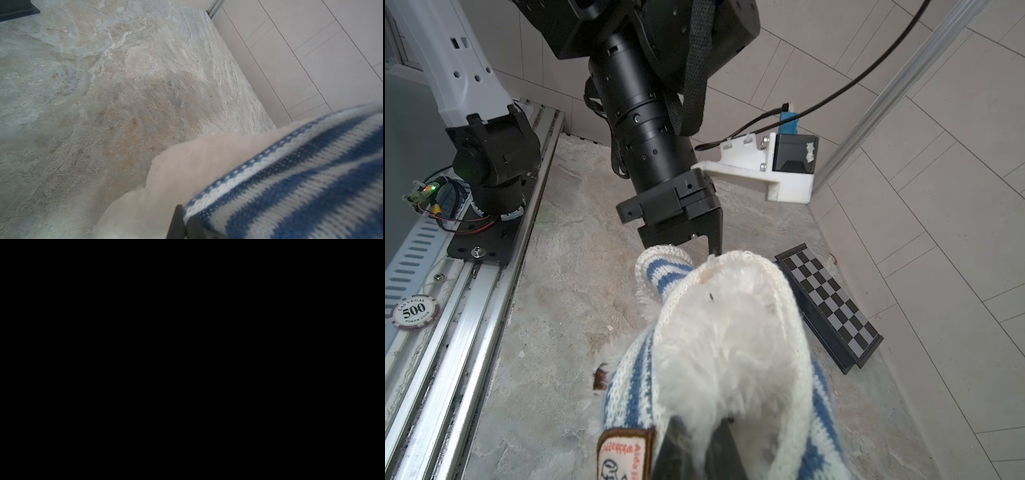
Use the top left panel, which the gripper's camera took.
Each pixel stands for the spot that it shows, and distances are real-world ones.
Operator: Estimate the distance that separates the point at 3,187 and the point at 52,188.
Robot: ~4.7 centimetres
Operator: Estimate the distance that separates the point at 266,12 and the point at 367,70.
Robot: ~37.6 centimetres
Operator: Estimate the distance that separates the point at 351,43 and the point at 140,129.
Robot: ~68.1 centimetres
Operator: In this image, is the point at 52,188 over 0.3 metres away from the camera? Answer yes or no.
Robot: no
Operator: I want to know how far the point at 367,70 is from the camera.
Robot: ~50.7 centimetres
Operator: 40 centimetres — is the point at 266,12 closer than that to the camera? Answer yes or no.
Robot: no
